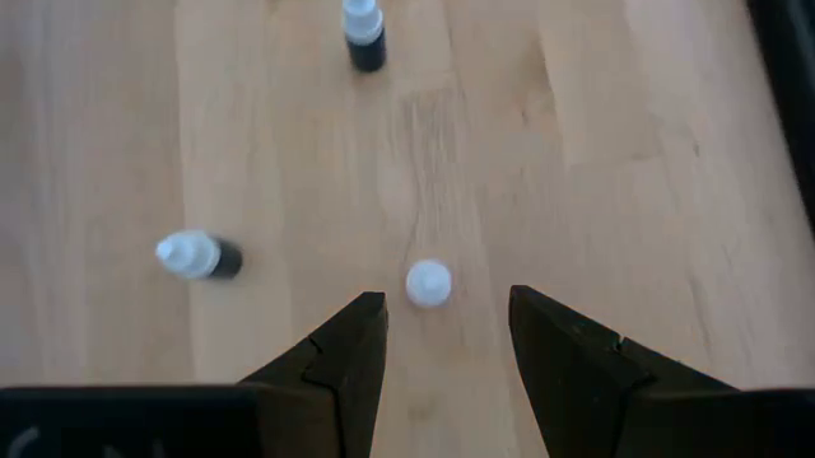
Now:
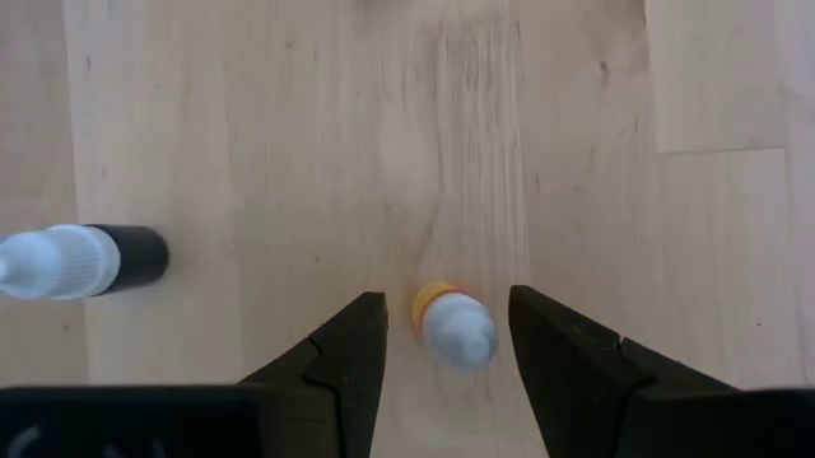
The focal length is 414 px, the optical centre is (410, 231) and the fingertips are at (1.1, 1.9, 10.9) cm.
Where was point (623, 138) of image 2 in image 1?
[542, 159]
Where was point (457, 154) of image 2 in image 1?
[429, 180]
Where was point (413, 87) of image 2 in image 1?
[396, 140]
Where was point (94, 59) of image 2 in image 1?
[197, 135]
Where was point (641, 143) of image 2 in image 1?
[556, 161]
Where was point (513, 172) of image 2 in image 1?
[468, 188]
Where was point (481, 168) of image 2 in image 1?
[446, 188]
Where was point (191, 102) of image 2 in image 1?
[256, 159]
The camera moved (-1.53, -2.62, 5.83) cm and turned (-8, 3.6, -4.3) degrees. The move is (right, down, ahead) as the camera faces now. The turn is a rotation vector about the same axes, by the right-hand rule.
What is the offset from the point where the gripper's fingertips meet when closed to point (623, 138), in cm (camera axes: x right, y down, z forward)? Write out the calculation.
Same point in image 1: (542, 159)
Lens distortion: small
With the camera's turn undone = (542, 159) rotated by (8, -3.6, 4.3) degrees = (525, 109)
Parallax in x = 525 − 623 = -98 px
Pixels from centre = 525 − 410 = 115 px
Depth = (focal length × move right − pixels from centre × move ahead) ÷ parallax = (414 × (-1.53) − 115 × 5.83) ÷ (-98) = (-633.42 − 670.45) ÷ (-98) = -1303.87 ÷ (-98) = 13.3 cm
Right of the camera = (x − centre x) × depth ÷ focal length = (623 − 410) × 13.3 ÷ 414 = 6.8 cm
Down from the camera = (y − centre y) × depth ÷ focal length = (138 − 231) × 13.3 ÷ 414 = -3.0 cm
From the fingertips = (right, down, depth) − fingertips = (6.8, -3.0, 13.3) − (1.1, 1.9, 10.9) = (5.7, -4.9, 2.4) cm
Between the fingers? no
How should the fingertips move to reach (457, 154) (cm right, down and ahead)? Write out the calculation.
Same point in image 1: (429, 180)
Lens distortion: small
With the camera's turn undone = (429, 180) rotated by (8, -3.6, 4.3) degrees = (409, 121)
Parallax in x = 409 − 457 = -48 px
Pixels from centre = 409 − 410 = -1 px
Depth = (focal length × move right − pixels from centre × move ahead) ÷ parallax = (414 × (-1.53) − (-1) × 5.83) ÷ (-48) = (-633.42 − (-5.83)) ÷ (-48) = -627.59 ÷ (-48) = 13.1 cm
Right of the camera = (x − centre x) × depth ÷ focal length = (457 − 410) × 13.1 ÷ 414 = 1.5 cm
Down from the camera = (y − centre y) × depth ÷ focal length = (154 − 231) × 13.1 ÷ 414 = -2.4 cm
From the fingertips = (right, down, depth) − fingertips = (1.5, -2.4, 13.1) − (1.1, 1.9, 10.9) = (0.4, -4.3, 2.2) cm
Between the fingers? no
